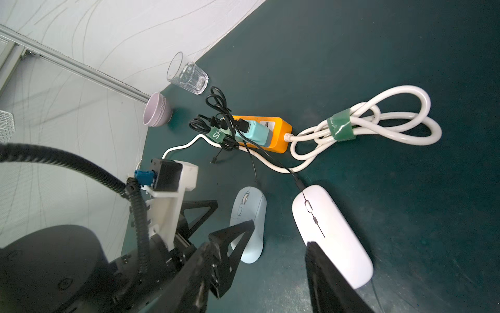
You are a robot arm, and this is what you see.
* **the white wireless mouse seen at (313, 205) horizontal side vs hand:** Right.
* **the orange power strip lateral displacement from the jaws:** Right by 4 cm.
* **the white wireless mouse seen at (313, 205) distance along gripper axis:** 11 cm.
* **jaw tips to the orange power strip forward along the gripper's axis:** 20 cm.
